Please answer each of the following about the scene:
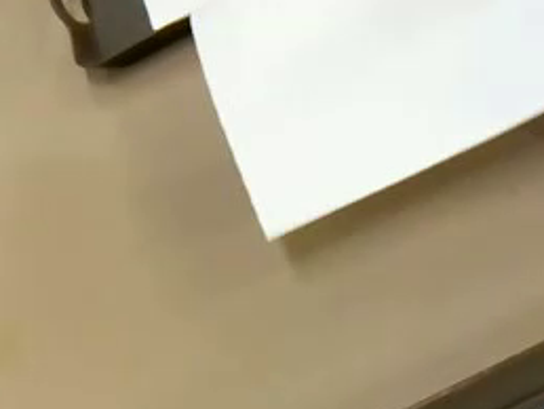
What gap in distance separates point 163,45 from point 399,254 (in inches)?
12.93

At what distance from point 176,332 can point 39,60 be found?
0.384 metres

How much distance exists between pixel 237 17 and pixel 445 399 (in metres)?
0.336

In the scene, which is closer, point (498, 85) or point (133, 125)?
point (498, 85)

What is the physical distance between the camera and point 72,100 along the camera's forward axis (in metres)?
0.703

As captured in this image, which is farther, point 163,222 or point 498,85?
point 163,222

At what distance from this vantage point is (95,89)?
2.302 ft

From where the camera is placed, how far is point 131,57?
2.284 feet

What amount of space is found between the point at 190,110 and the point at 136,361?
224mm

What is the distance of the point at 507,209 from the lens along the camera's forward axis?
487 mm

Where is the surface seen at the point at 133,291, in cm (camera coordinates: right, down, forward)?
(-10.2, 6.2, 55.2)

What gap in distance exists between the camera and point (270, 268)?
523mm

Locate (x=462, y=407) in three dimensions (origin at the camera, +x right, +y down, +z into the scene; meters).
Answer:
(0.106, 0.113, 0.405)

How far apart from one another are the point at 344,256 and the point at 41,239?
0.264m

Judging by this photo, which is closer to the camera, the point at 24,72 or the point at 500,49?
the point at 500,49

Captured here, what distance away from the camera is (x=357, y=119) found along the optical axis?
507 mm

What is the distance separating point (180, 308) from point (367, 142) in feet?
0.569

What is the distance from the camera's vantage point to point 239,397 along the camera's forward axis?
0.476 metres

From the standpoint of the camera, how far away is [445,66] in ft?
1.643

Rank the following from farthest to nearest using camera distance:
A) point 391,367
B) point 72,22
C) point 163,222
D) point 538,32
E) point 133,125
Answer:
point 72,22
point 133,125
point 163,222
point 538,32
point 391,367

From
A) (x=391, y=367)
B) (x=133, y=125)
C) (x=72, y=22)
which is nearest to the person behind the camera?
(x=391, y=367)

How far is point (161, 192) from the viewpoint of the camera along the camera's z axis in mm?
597

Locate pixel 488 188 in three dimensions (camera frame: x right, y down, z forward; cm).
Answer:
(14.5, -1.2, 50.1)
